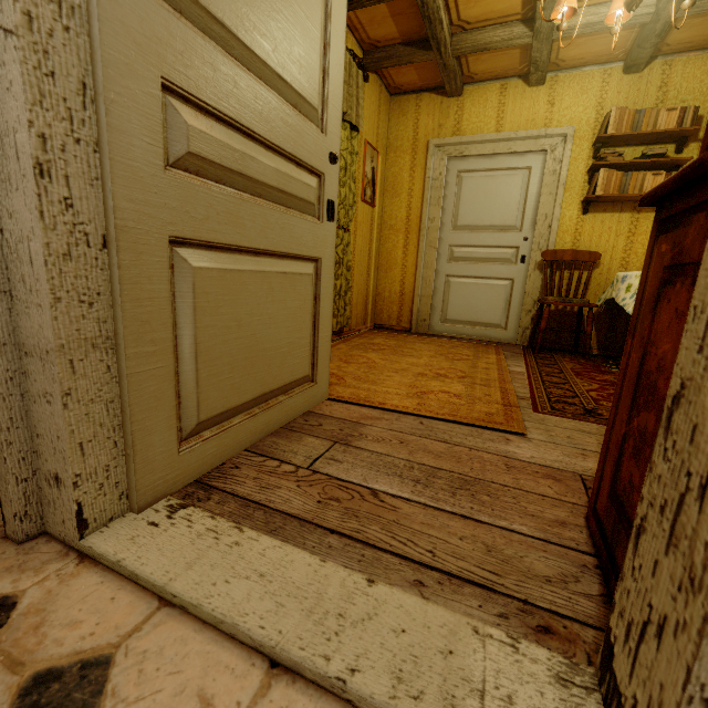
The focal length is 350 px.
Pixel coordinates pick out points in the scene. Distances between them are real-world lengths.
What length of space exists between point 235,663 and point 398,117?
5.19m

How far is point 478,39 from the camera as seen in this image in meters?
3.19

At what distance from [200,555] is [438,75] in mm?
4911

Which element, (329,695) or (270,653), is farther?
(270,653)

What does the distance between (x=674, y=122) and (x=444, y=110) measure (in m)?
2.23

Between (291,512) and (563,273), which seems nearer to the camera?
(291,512)

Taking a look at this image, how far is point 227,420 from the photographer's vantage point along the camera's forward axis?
126 cm

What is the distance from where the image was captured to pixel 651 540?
509mm

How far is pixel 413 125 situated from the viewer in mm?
4355

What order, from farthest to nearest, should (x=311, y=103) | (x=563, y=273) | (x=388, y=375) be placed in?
(x=563, y=273) > (x=388, y=375) > (x=311, y=103)

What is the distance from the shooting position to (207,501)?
3.53 feet

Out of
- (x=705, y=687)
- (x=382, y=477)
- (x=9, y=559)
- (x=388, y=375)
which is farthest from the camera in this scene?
(x=388, y=375)

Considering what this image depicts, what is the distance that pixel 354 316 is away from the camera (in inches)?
171

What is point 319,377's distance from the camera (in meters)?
1.82

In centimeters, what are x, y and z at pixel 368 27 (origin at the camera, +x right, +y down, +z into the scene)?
(14, -299, 324)

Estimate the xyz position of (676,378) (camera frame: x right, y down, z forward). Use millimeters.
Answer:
(462, 36, 507)

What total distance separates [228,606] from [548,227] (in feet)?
14.8

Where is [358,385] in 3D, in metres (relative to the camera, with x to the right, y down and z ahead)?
(0.03, 0.20, 2.26)

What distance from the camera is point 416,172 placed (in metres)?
4.43

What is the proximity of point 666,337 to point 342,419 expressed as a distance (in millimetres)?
1281

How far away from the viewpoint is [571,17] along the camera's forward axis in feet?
7.60

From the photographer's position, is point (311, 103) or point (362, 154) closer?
point (311, 103)

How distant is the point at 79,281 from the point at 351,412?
1.31 m
